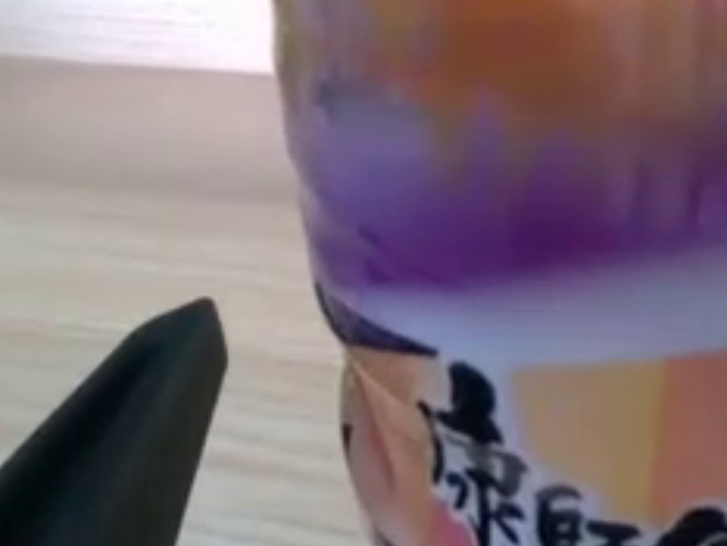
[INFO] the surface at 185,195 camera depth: 0.42 m
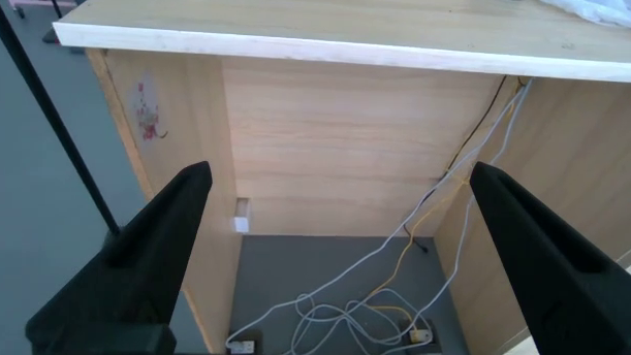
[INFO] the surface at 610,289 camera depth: 0.08 m
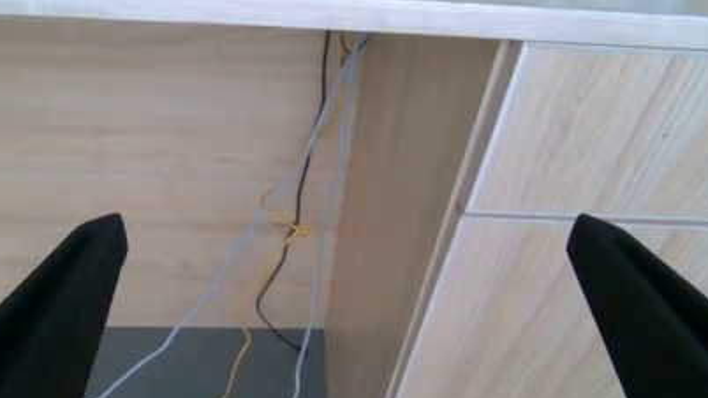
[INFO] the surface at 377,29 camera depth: 0.32 m
